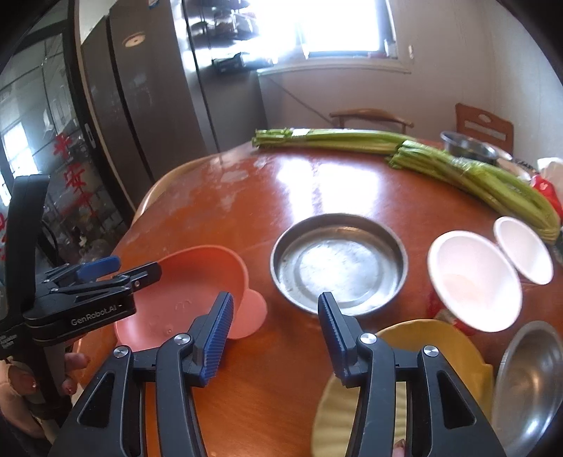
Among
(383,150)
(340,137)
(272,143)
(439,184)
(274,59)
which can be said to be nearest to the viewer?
(439,184)

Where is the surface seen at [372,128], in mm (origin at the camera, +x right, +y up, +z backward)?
(557, 662, -1067)

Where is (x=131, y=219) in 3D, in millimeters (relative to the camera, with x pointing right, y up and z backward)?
(-1175, 172, -1450)

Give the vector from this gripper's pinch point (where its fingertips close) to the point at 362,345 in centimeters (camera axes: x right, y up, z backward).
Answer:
(3.1, -0.3, 5.8)

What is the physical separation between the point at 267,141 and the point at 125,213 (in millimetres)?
1509

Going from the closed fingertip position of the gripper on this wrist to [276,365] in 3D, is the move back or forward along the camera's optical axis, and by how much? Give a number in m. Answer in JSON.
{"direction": "forward", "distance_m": 0.027}

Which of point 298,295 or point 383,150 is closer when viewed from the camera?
point 298,295

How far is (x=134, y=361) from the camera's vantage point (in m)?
0.061

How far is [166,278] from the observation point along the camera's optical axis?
22.9 centimetres

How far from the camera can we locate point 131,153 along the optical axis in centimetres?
97.8

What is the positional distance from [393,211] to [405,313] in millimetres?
162

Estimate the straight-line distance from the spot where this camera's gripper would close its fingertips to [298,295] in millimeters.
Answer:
78

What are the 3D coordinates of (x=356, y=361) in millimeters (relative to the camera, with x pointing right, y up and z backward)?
(29, -45, -68)

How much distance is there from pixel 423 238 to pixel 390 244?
6.4 centimetres

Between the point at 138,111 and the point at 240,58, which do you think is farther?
the point at 138,111

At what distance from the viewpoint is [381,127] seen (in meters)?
1.032

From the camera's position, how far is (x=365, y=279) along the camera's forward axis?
0.204m

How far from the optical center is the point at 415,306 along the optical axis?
0.560 feet

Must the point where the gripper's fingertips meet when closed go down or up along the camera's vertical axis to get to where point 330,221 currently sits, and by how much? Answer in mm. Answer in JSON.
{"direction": "up", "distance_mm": 60}

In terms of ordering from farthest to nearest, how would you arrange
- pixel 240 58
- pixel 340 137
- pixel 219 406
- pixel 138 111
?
pixel 138 111 > pixel 240 58 > pixel 340 137 > pixel 219 406

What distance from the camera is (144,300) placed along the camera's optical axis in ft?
0.688

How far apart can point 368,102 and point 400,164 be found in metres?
0.935

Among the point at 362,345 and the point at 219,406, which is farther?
the point at 219,406

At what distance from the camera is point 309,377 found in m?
0.145

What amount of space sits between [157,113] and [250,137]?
528 millimetres

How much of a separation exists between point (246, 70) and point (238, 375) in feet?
3.612

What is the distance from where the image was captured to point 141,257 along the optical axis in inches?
11.19
